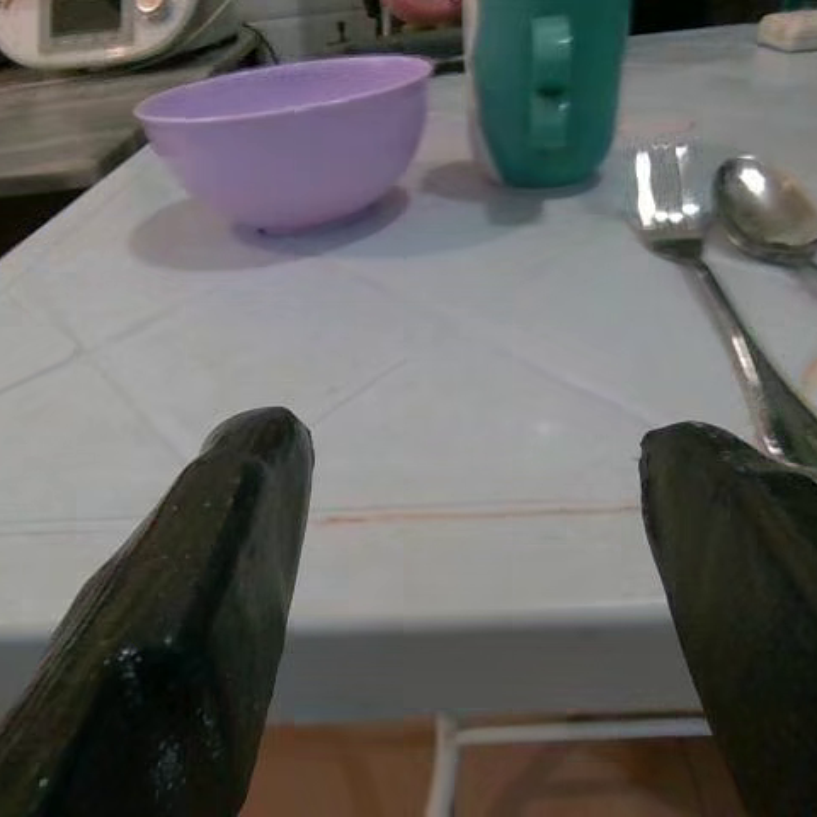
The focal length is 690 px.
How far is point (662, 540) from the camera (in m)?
0.097
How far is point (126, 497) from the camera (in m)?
0.193
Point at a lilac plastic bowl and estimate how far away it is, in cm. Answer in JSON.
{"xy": [295, 145], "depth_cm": 29.2}
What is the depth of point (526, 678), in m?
0.158
